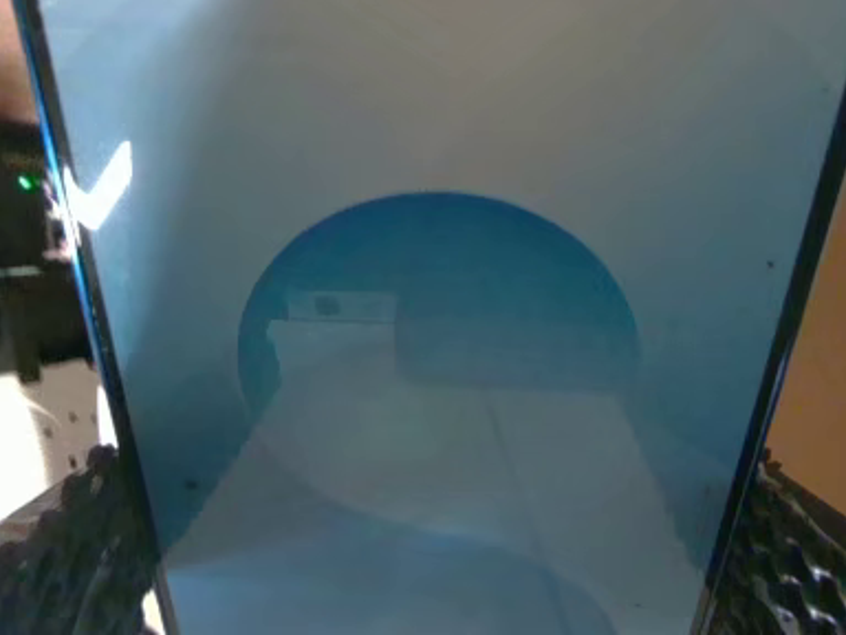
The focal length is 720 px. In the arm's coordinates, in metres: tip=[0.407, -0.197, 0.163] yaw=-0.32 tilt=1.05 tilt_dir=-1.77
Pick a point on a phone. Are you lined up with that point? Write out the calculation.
Phone: at (452, 102)
Where the gripper would land if lowered vertically: (443, 493)
Offset right in the image ~ 0.009 m
Offset up in the image ~ 0.033 m
Image right, in the arm's axes = (cos(yaw), sin(yaw)) = (cos(-0.32), sin(-0.32)) = (0.949, -0.315)
Image up, in the arm's axes = (-sin(yaw), cos(yaw)) = (0.315, 0.949)
Move = offset right * image right + offset up * image up = 0.009 * (0.949, -0.315) + 0.033 * (0.315, 0.949) = (0.019, 0.028) m
Goal = tip + move = (0.407, -0.197) + (0.019, 0.028) = (0.426, -0.169) m
Length of the move = sqrt(0.019**2 + 0.028**2) = 0.034 m
Lined up (within 0.02 m)? 0.034 >= 0.02, so no
